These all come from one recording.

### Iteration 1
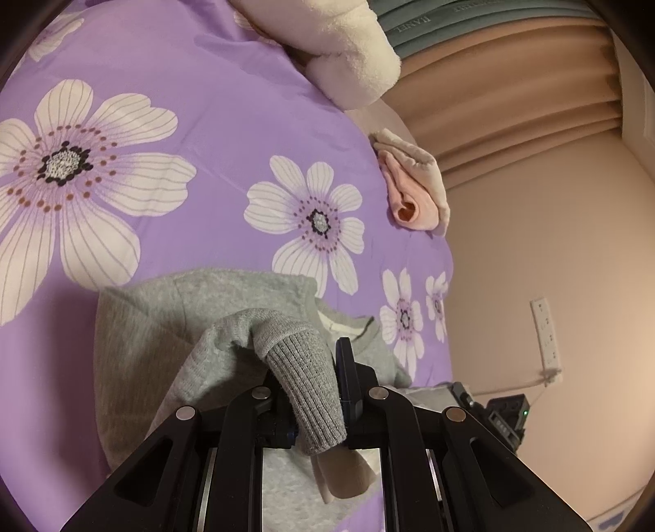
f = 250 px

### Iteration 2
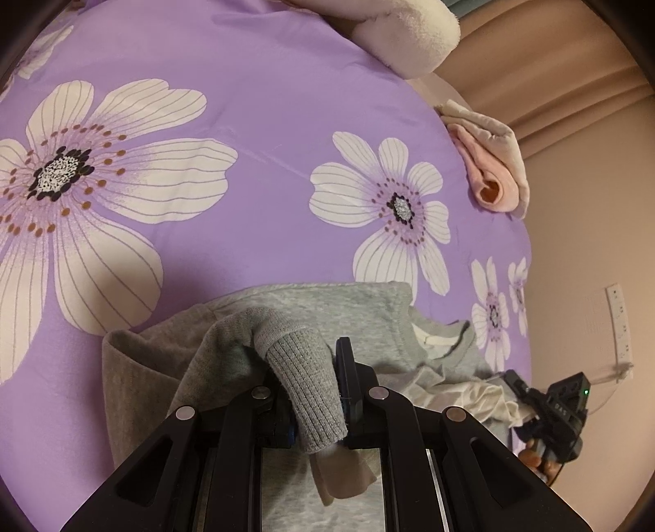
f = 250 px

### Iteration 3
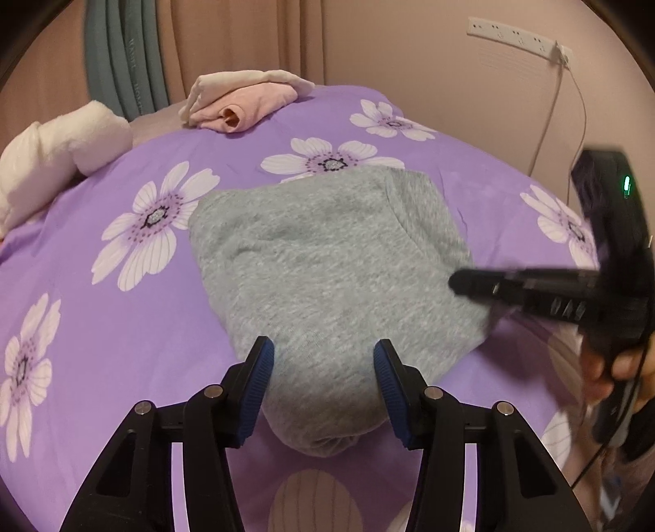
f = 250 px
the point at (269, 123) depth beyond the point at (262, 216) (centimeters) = 26.7
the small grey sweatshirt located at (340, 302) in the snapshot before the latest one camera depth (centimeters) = 17.8
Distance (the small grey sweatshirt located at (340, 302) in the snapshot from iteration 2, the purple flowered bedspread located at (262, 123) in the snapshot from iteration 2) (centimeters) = 17.2
